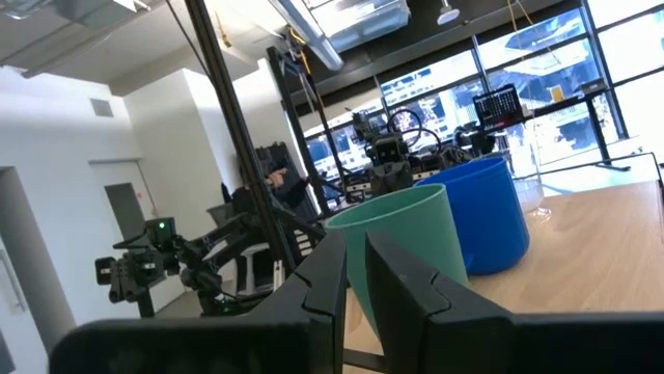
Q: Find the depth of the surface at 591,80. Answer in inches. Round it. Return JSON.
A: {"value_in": 135}
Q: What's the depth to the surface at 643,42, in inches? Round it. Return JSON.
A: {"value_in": 131}
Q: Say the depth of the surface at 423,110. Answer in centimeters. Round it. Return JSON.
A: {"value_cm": 378}
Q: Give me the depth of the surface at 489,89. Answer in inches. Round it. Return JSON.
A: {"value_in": 143}
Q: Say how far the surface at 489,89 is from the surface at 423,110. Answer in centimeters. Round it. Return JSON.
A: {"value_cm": 72}
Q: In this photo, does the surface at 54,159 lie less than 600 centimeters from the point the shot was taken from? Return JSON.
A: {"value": true}
